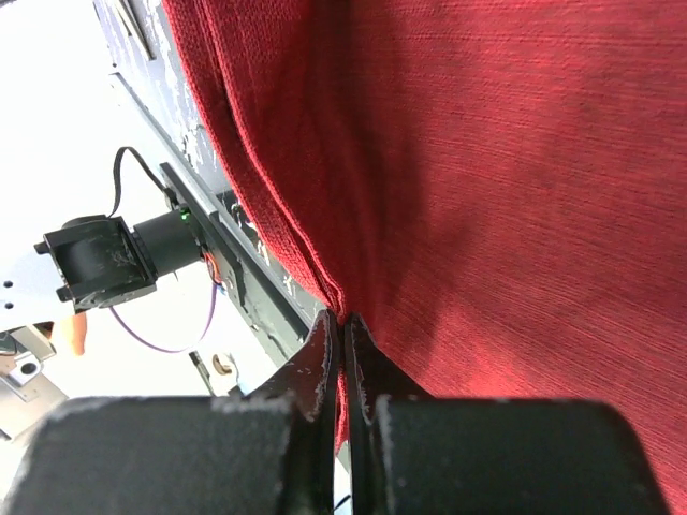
the depth at the surface at (x=513, y=364)?
A: 2 cm
B: 8 cm
C: 14 cm
D: 4 cm
C

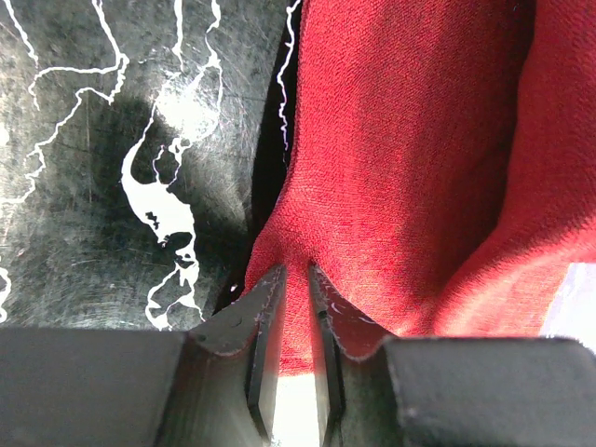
the depth at the surface at (x=281, y=89)?
A: 21 cm
B: 12 cm
B

